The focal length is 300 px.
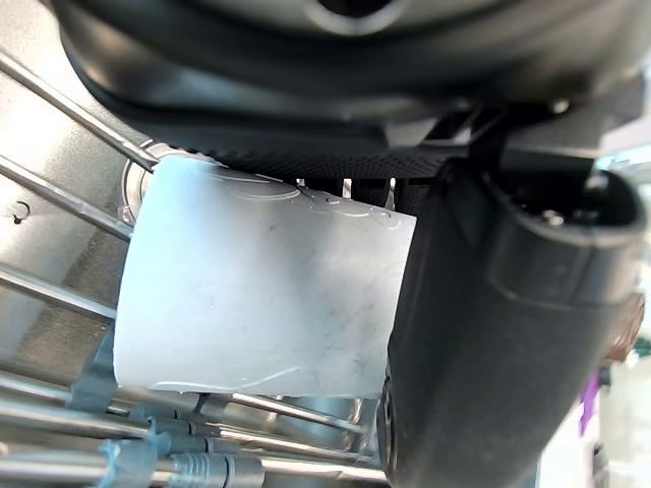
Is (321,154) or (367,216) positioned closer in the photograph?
(321,154)

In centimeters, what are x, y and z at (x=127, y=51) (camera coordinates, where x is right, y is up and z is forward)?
(-3.0, 3.0, 4.3)

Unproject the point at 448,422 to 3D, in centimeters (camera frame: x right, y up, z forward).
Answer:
(2.1, -3.2, 6.0)

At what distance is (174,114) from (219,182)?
2.6 centimetres

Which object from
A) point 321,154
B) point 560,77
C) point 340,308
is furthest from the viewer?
point 340,308

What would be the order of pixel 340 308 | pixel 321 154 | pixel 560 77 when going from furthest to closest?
1. pixel 340 308
2. pixel 321 154
3. pixel 560 77

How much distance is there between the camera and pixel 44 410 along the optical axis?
0.428 ft

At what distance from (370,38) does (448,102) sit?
1.5 cm

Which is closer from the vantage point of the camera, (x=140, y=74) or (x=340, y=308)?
(x=140, y=74)

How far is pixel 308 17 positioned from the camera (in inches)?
1.47

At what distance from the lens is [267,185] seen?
8.1cm

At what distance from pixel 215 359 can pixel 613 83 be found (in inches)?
3.71

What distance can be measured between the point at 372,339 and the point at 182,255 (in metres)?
0.05

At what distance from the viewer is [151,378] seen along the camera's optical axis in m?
0.08

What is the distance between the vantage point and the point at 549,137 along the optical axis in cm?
4.5

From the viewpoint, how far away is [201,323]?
7.6 cm

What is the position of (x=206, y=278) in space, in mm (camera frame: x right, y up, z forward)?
(-32, -5, 74)

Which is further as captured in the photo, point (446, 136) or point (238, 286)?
point (238, 286)

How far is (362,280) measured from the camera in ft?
0.28

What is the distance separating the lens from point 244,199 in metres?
0.08

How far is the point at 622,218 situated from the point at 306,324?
0.217ft

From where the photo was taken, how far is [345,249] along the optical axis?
8.3cm

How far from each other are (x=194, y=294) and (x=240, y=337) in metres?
0.02
